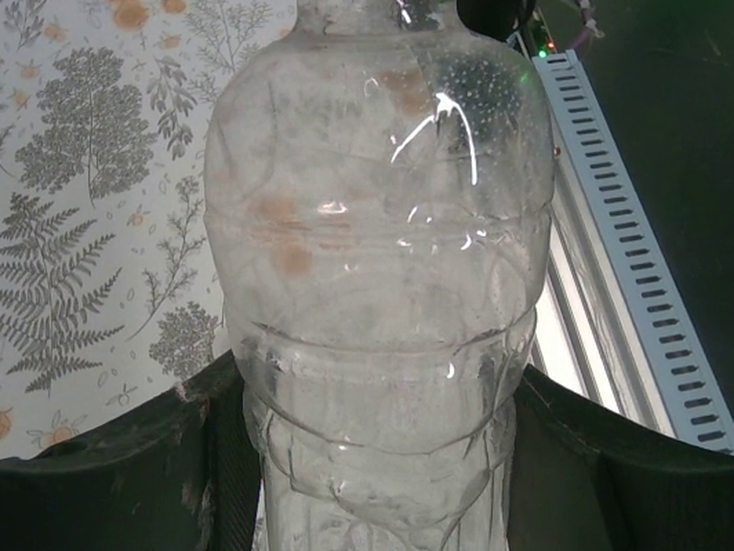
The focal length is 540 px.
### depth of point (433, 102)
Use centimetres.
7.3

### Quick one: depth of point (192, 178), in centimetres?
41.3

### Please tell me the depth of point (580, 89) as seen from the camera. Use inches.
17.8

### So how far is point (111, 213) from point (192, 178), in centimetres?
6.4

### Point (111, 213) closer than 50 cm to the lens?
yes

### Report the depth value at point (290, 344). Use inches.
3.2

